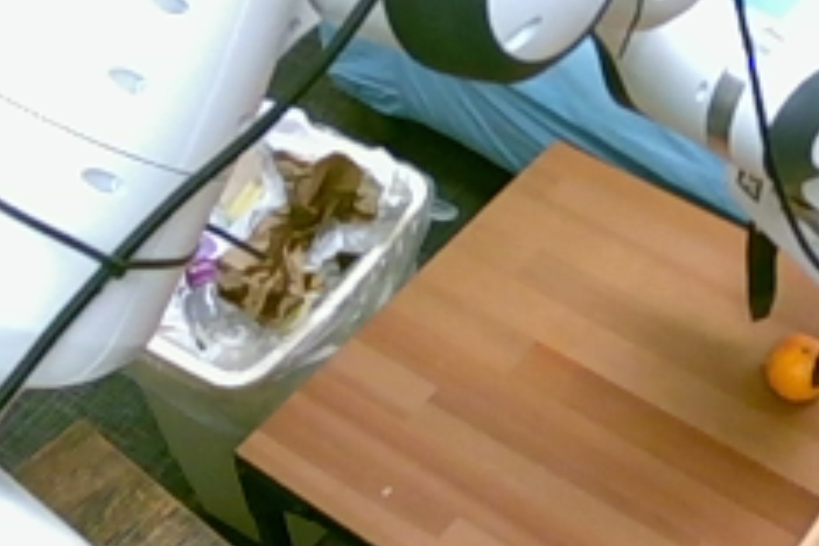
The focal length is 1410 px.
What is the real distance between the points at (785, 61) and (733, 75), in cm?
3.3
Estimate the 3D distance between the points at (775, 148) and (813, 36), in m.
0.076
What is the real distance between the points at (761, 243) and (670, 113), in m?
0.239
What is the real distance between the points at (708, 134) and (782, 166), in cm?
5.4
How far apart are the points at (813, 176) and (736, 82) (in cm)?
7.8
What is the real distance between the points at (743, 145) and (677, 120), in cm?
5.4
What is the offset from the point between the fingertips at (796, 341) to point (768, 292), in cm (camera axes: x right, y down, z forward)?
-2.0, -3.9, 1.3
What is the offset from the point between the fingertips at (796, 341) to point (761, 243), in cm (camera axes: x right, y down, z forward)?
-3.0, -7.9, -1.2
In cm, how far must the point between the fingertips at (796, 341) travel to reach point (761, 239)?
8.8
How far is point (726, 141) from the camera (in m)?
0.894
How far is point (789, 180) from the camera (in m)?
0.888
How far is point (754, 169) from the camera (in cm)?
89.5
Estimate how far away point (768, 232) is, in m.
1.108
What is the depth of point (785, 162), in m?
0.874
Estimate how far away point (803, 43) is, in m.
0.877
